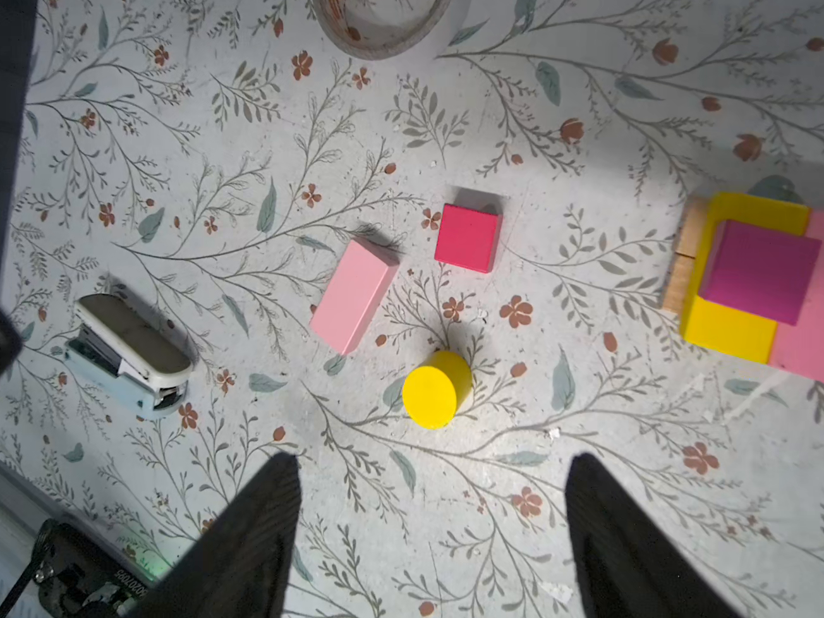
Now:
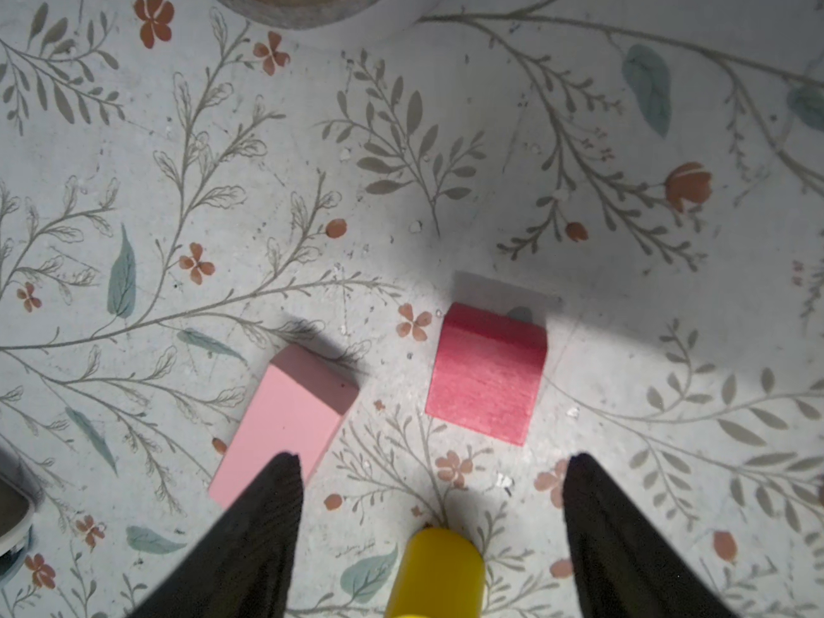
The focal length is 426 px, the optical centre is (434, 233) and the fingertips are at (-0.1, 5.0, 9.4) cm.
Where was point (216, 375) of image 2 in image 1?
[316, 263]
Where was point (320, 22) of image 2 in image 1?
[387, 56]
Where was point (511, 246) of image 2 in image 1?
[483, 170]
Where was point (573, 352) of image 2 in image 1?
[518, 228]
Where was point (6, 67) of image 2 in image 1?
[218, 95]
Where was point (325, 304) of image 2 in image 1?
[382, 212]
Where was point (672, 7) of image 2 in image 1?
[557, 44]
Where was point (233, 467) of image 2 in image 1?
[319, 317]
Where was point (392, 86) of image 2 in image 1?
[422, 90]
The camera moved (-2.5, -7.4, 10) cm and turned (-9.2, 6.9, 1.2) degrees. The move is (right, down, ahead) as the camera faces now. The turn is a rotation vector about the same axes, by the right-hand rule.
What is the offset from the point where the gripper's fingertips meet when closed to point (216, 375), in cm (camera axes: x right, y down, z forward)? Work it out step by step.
Match in image 1: (316, 263)
Lens distortion: small
Corrected for the turn = (316, 263) rotated by (9.2, -6.9, -1.2) degrees = (258, 197)
Shift in y = 197 - 375 = -178 px
Pixels from centre = 197 - 233 = -36 px
Depth = (focal length * move down - pixels from centre * move ahead) / shift = (426 * (-7.4) - (-36) * 10) / (-178) = (-3152.4 - (-360)) / (-178) = -2792.4 / (-178) = 15.7 cm
Right of the camera ~ -8.0 cm
Down from the camera ~ 4.9 cm
From the fingertips = (right, down, depth) - fingertips = (-8.0, 4.9, 15.7) - (-0.1, 5.0, 9.4) = (-7.9, -0.1, 6.3) cm
Between the fingers? no
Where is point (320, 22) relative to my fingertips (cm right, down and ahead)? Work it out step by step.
Match in image 1: (387, 56)
Lens distortion: small, but non-square pixels can throw off triangulation
Estimated depth ~ 10.6 cm
Right of the camera ~ -2.9 cm
Down from the camera ~ -4.9 cm
From the fingertips = (right, down, depth) - fingertips = (-2.9, -4.9, 10.6) - (-0.1, 5.0, 9.4) = (-2.8, -9.9, 1.2) cm
Between the fingers? no
